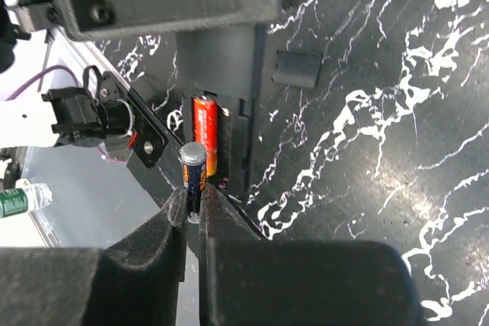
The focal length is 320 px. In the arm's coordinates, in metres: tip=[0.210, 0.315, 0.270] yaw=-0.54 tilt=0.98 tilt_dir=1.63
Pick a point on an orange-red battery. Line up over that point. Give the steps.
Orange-red battery: pixel (205, 107)
Where the gripper would land: (355, 150)
Gap right in the image ≈ 0.006 m (measured parallel to the ground, though from here the point appears left of the landing spot)
Gap up in the image ≈ 0.039 m
Image right, in the arm's axes = (cos(yaw), sin(yaw)) = (cos(-0.54), sin(-0.54)) = (0.858, -0.514)
Image up, in the arm's axes = (-sin(yaw), cos(yaw)) = (0.514, 0.858)
Move = gap right × image right + gap up × image up = 0.006 × (0.858, -0.514) + 0.039 × (0.514, 0.858) = (0.025, 0.030) m
Goal = tip + move = (0.210, 0.315) + (0.025, 0.030) = (0.235, 0.345) m
Distance to move = √(0.025² + 0.030²) = 0.039 m
Lined up before the move (within 0.02 m)? 0.039 ≥ 0.02, so no
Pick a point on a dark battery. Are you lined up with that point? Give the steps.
Dark battery: pixel (192, 150)
Where the gripper would land: (355, 150)
Gap right in the image ≈ 0.008 m (measured parallel to the ground, though from here the point appears left of the landing spot)
Gap up in the image ≈ 0.021 m
Image right, in the arm's axes = (cos(yaw), sin(yaw)) = (cos(-0.54), sin(-0.54)) = (0.858, -0.514)
Image up, in the arm's axes = (-sin(yaw), cos(yaw)) = (0.514, 0.858)
Move = gap right × image right + gap up × image up = 0.008 × (0.858, -0.514) + 0.021 × (0.514, 0.858) = (0.018, 0.014) m
Goal = tip + move = (0.210, 0.315) + (0.018, 0.014) = (0.228, 0.329) m
Distance to move = √(0.018² + 0.014²) = 0.023 m
Lined up (within 0.02 m)? 0.023 ≥ 0.02, so no
